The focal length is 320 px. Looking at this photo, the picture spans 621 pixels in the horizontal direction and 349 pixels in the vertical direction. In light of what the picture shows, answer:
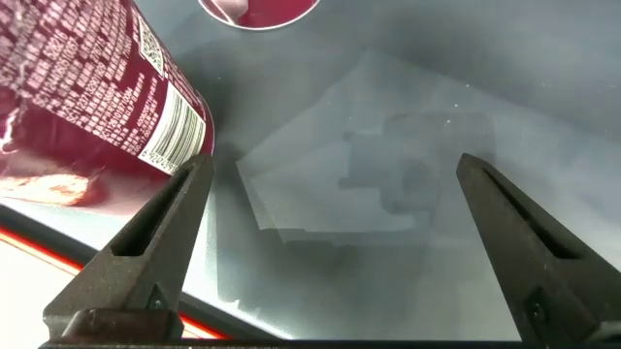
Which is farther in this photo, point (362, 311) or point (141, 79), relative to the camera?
point (362, 311)

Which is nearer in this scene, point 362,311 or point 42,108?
point 42,108

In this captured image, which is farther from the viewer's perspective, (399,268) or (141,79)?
(399,268)

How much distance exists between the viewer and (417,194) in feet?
0.43

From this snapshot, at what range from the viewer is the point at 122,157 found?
0.09m

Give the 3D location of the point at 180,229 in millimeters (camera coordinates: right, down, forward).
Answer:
(-38, 16, 93)

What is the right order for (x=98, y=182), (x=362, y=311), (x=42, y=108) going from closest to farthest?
1. (x=42, y=108)
2. (x=98, y=182)
3. (x=362, y=311)

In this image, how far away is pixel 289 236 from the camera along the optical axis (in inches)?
5.02

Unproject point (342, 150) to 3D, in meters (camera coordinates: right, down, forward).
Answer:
(0.013, -0.010, 0.137)

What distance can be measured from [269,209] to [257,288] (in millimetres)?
31

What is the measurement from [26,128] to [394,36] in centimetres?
14.4

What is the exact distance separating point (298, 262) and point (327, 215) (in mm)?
22

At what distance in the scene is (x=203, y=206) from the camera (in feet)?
0.37

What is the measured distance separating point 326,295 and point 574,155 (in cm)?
12.4

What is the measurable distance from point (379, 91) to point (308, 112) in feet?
0.11

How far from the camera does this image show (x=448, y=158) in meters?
0.14

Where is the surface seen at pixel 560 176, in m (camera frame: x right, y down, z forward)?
(0.107, 0.001, 0.137)

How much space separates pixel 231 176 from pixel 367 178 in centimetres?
5.7

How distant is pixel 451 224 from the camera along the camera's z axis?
130 millimetres

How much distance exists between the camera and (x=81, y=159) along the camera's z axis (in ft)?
0.25

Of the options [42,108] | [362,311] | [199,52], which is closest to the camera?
[42,108]

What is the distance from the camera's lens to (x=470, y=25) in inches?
6.11

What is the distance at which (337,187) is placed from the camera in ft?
0.43
